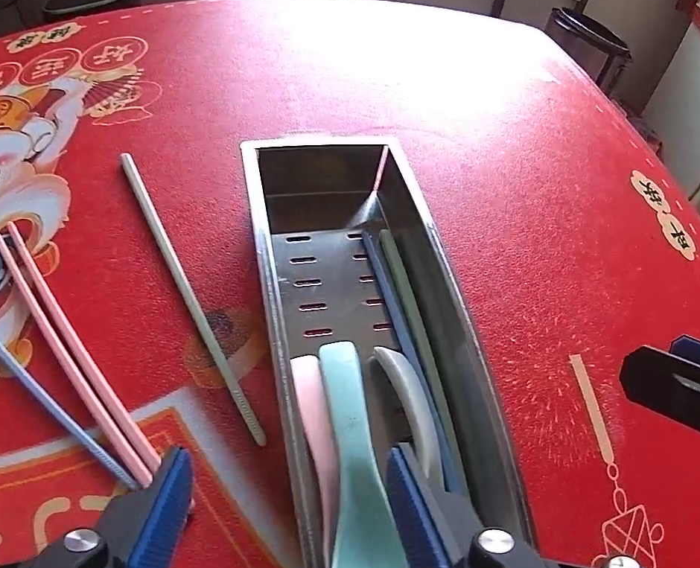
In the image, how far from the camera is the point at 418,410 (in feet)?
0.668

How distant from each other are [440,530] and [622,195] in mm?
413

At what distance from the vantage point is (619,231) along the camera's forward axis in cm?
34.6

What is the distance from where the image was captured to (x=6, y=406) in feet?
0.594

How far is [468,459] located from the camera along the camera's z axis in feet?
0.670

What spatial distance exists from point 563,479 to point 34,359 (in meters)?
0.293

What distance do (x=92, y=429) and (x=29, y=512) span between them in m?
0.054

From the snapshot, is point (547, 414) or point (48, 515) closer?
point (48, 515)

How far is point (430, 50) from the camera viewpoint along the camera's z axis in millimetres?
464

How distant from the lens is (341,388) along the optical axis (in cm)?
19.3

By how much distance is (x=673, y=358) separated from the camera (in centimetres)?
11.8

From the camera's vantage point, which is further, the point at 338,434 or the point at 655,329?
the point at 655,329

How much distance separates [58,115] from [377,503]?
0.381m

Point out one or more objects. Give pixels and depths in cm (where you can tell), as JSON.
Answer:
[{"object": "blue chopstick", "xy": [19, 368], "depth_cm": 19.0}, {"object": "long steel utensil tray", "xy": [462, 317], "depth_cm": 21.2}, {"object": "teal spoon", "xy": [361, 511], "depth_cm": 16.4}, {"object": "white spoon", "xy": [411, 384], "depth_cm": 21.3}, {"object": "pink spoon", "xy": [310, 414]}, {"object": "green chopstick", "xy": [193, 302], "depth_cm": 23.0}]

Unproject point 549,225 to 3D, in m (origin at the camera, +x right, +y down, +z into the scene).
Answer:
(0.153, -0.047, 0.325)

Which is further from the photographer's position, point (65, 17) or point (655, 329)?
point (65, 17)

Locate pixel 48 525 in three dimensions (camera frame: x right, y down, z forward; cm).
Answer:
(-13.6, 10.9, 15.5)

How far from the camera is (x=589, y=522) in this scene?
0.664 ft
